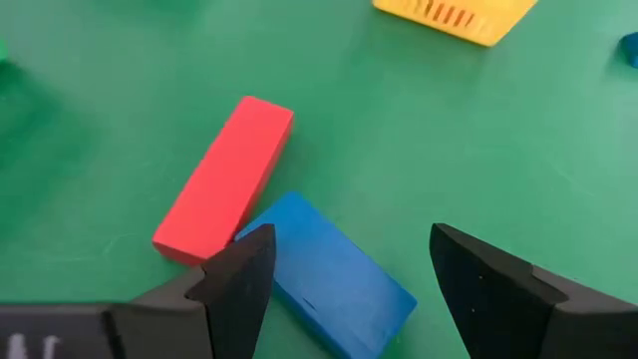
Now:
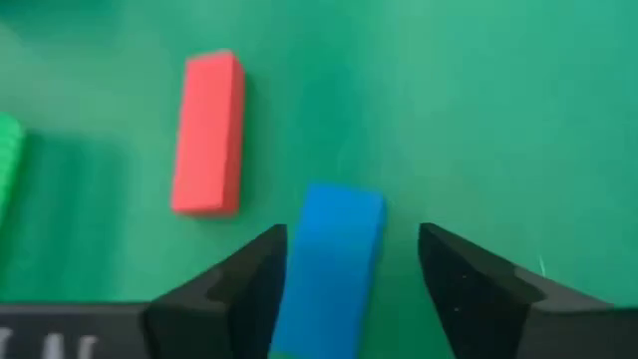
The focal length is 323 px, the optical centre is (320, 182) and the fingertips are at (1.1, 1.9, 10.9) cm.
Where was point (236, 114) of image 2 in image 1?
[270, 166]
